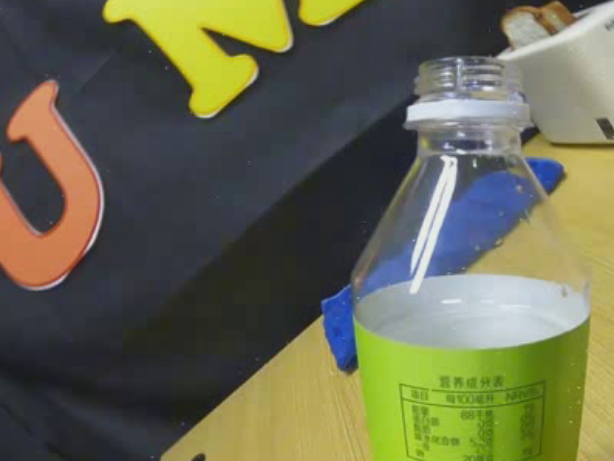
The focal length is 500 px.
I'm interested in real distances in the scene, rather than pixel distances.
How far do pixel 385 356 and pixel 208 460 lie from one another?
1.756ft

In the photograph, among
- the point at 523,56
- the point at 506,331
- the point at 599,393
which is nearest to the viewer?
the point at 506,331

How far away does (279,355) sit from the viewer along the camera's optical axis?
637 mm

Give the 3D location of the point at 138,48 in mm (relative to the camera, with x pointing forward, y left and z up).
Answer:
(610, 247, 276)

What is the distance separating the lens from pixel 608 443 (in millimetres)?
184

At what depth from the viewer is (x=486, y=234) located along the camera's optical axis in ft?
0.32

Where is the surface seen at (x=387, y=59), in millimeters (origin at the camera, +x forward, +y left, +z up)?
(580, -86, 242)

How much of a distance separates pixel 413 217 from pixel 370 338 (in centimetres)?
3.2

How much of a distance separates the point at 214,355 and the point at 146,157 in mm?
321

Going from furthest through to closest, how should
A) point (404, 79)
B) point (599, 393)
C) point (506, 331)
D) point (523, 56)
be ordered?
point (404, 79), point (523, 56), point (599, 393), point (506, 331)

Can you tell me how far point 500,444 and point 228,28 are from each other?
0.62m

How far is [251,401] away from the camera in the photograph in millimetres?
583

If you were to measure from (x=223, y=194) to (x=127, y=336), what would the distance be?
0.903 ft

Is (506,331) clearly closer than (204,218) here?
Yes

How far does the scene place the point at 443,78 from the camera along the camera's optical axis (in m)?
0.11

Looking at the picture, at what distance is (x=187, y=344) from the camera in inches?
26.94

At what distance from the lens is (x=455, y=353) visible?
0.09m

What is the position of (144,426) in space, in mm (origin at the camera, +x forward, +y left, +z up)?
(716, 284, -335)

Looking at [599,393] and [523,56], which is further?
[523,56]

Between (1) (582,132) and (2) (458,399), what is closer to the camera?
(2) (458,399)

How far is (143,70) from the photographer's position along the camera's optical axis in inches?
24.22

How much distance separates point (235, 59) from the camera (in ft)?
1.96

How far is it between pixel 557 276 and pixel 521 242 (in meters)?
0.01
